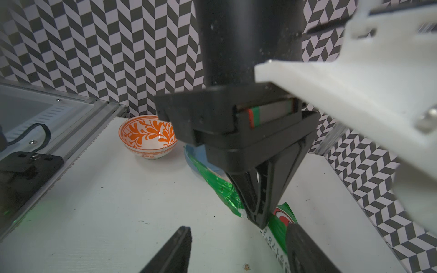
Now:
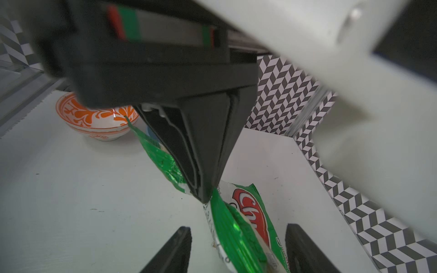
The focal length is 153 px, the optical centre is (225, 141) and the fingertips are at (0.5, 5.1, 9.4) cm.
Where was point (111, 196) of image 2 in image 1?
[155, 210]
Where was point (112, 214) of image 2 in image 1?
[155, 226]
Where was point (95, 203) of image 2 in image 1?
[142, 216]
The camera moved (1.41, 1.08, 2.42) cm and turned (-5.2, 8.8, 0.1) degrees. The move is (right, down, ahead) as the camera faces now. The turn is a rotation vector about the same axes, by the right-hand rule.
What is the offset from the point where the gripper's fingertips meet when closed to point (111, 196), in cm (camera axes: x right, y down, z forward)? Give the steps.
Same point in image 1: (155, 210)
Lens distortion: small
Without the rotation = (155, 210) rotated by (5.2, -8.8, -0.1) degrees = (128, 199)
Disparity in x = 128 − 111 = 17 px
Pixels from centre = 128 − 225 = -97 px
Depth = (focal length × move right − pixels from centre × move ahead) ÷ disparity = (153 × 1.41 − (-97) × 2.42) ÷ 17 = (215.73 − (-234.74)) ÷ 17 = 450.47 ÷ 17 = 26.5 cm
Right of the camera ≈ -20.0 cm
Down from the camera ≈ 9.0 cm
Offset = (right, down, depth) − fingertips = (-20.0, 9.0, 26.5) − (0.5, 5.1, 9.4) = (-20.5, 3.9, 17.1) cm
Between the fingers? no
